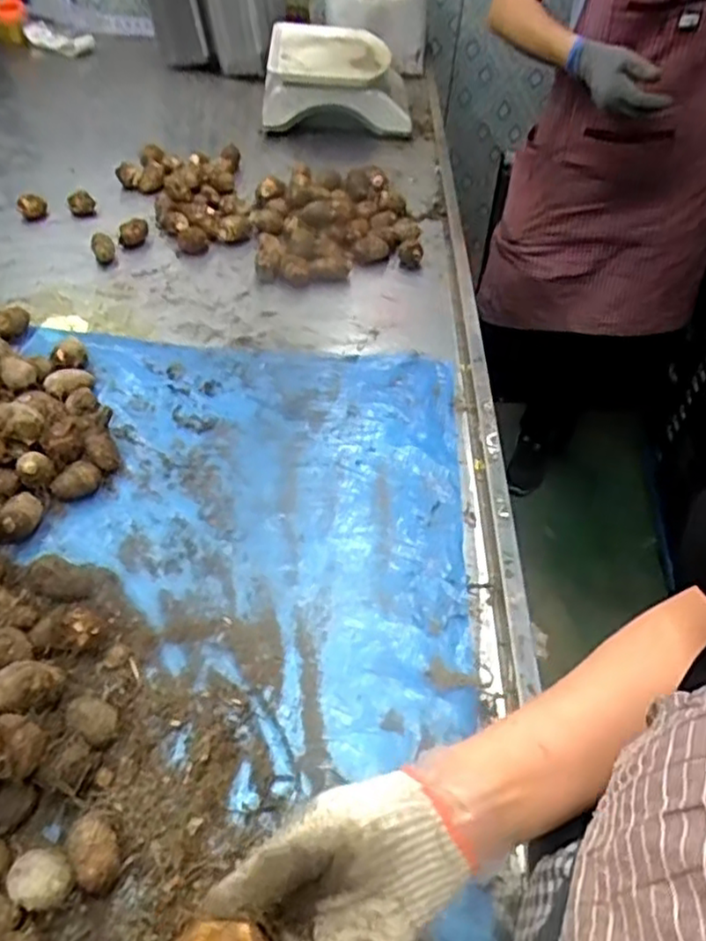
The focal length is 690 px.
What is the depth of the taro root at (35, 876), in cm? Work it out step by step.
Opposite edges: (5, 880), (72, 880)
Physical size ≈ 4.6 cm
Size in pixels = 72 - 5 = 67 px
Depth = focal length · physical size / size in pixels = 690 · 4.6 / 67 = 47.4 cm
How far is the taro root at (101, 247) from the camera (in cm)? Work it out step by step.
Opposite edges: (102, 232), (102, 266)
Physical size ≈ 5.1 cm
Size in pixels = 266 - 232 = 34 px
Depth = focal length · physical size / size in pixels = 690 · 5.1 / 34 = 103.5 cm
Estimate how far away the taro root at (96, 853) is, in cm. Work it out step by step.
Opposite edges: (82, 815), (108, 891)
Physical size ≈ 5.6 cm
Size in pixels = √((108 - 82)² + (891 - 815)²) = 80 px
Depth = focal length · physical size / size in pixels = 690 · 5.6 / 80 = 48.3 cm
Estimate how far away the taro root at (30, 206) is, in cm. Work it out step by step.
Opposite edges: (17, 207), (47, 207)
Physical size ≈ 4.8 cm
Size in pixels = 47 - 17 = 30 px
Depth = focal length · physical size / size in pixels = 690 · 4.8 / 30 = 110.4 cm
